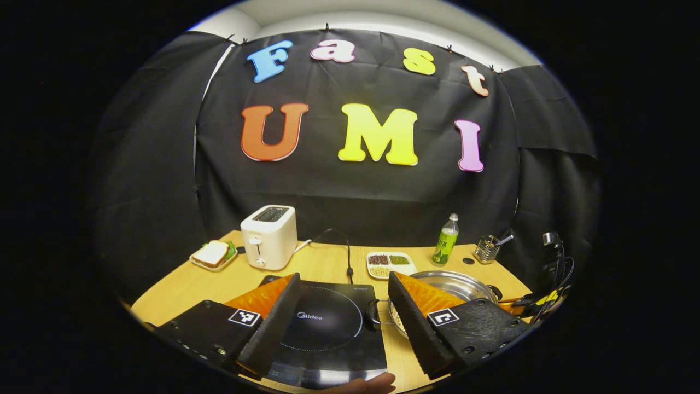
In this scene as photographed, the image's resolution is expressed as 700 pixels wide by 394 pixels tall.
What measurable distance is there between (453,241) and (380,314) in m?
0.324

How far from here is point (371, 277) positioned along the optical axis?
434mm

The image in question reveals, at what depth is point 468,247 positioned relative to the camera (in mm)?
588

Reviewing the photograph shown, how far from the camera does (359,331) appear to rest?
0.724 feet

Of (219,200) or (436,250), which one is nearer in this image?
(436,250)

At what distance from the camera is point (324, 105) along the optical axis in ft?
2.087

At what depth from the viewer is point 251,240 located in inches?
15.02

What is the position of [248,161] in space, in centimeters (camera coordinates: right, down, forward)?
(-42.6, -18.5, 63.3)

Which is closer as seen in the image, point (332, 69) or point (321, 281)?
point (321, 281)

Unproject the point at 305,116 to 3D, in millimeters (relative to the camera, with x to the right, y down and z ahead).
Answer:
(-181, -390, 635)

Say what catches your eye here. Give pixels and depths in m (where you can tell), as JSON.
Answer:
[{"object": "cooktop", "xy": [328, 323]}, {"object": "sandwich plate", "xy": [212, 255], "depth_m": 0.370}, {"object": "pot", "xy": [454, 283], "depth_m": 0.325}, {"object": "white toaster", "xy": [269, 236], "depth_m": 0.392}]

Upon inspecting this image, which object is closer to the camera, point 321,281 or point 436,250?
point 321,281

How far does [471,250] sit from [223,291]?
33.44 inches

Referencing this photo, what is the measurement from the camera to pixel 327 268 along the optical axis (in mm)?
469

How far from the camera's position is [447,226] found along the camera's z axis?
18.16 inches

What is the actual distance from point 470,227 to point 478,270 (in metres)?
0.366

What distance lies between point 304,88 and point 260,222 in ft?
2.139

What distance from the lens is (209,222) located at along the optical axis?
64.4 cm
